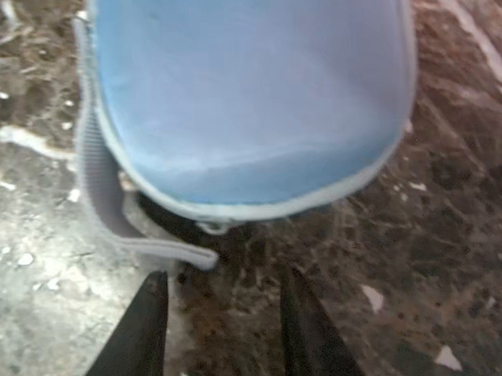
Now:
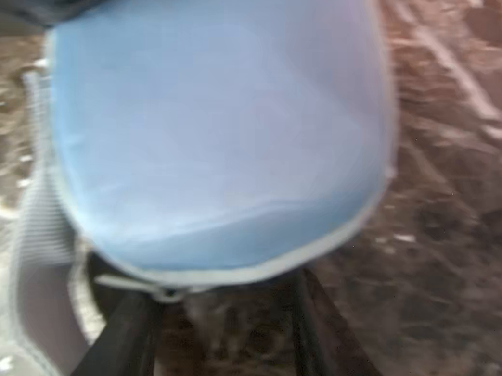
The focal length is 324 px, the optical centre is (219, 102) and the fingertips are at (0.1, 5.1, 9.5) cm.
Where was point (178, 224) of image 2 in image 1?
[214, 158]
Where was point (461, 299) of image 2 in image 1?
[467, 242]
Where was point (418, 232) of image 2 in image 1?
[430, 182]
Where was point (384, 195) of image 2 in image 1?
[400, 148]
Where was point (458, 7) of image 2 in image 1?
out of view
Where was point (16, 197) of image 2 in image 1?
[61, 138]
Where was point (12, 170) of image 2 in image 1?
[56, 113]
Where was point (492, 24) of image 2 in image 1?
out of view
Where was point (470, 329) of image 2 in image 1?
[473, 268]
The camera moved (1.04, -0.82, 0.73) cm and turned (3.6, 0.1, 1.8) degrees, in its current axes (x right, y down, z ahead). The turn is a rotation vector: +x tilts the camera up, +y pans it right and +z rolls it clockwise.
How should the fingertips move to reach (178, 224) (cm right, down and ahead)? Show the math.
Same point in image 1: (214, 158)
Lens distortion: small
With the camera's turn undone = (214, 158) rotated by (-3.6, -0.1, -1.8) degrees = (215, 179)
Disparity in y = 179 - 224 = -45 px
Pixels from centre = 179 - 102 = 77 px
Depth = (focal length × move down - pixels from centre × move ahead) / disparity = (324 × (-0.82) - 77 × 0.73) / (-45) = (-265.68 - 56.21) / (-45) = -321.89 / (-45) = 7.2 cm
Right of the camera ≈ -0.9 cm
Down from the camera ≈ 2.5 cm
Offset = (right, down, depth) - fingertips = (-0.9, 2.5, 7.2) - (0.1, 5.1, 9.5) = (-1.0, -2.6, -2.3) cm
Between the fingers? no
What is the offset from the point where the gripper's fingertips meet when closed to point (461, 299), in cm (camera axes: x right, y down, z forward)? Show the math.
Same point in image 1: (467, 242)
Lens distortion: small
With the camera's turn undone = (467, 242) rotated by (-3.6, -0.1, -1.8) degrees = (478, 258)
Disparity in y = 258 - 299 = -41 px
Pixels from centre = 258 - 102 = 156 px
Depth = (focal length × move down - pixels from centre × move ahead) / disparity = (324 × (-0.82) - 156 × 0.73) / (-41) = (-265.68 - 113.88) / (-41) = -379.56 / (-41) = 9.3 cm
Right of the camera ≈ 7.0 cm
Down from the camera ≈ 5.3 cm
Offset = (right, down, depth) - fingertips = (7.0, 5.3, 9.3) - (0.1, 5.1, 9.5) = (6.9, 0.2, -0.2) cm
Between the fingers? no
